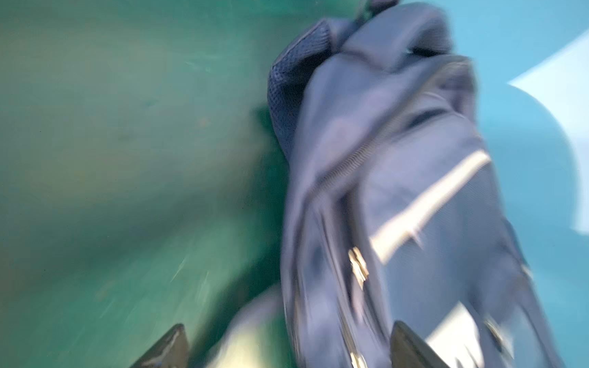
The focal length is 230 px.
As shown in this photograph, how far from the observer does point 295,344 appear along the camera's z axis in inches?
5.98

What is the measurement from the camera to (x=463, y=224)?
22.2 centimetres

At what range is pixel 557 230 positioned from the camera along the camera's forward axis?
30.6cm

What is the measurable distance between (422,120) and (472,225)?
125mm

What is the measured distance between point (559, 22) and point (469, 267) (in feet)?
0.888

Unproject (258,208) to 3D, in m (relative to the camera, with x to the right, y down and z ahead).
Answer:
(-0.032, 0.020, 0.200)

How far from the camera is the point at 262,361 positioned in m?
0.180

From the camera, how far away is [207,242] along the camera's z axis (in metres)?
0.178

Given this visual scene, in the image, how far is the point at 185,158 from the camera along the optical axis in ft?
0.596

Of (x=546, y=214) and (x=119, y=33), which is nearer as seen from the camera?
(x=119, y=33)

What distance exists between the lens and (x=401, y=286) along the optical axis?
6.63 inches

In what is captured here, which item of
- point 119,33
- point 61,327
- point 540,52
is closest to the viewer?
point 61,327

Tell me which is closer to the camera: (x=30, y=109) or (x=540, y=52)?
(x=30, y=109)

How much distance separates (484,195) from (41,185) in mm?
375

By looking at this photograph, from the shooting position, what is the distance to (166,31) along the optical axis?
196 millimetres

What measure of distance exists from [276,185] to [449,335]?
195 millimetres

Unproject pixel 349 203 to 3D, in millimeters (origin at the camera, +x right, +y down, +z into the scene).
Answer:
(36, 12, 150)

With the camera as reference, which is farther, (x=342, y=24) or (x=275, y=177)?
(x=275, y=177)

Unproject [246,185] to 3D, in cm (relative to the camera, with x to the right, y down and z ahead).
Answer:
(-4.2, 0.1, 19.9)

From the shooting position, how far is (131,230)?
0.519 feet

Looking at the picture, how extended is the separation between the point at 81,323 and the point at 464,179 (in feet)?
1.038

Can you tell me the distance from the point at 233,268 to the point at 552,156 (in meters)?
0.396

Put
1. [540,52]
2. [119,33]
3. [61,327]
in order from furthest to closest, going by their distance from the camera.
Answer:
[540,52]
[119,33]
[61,327]
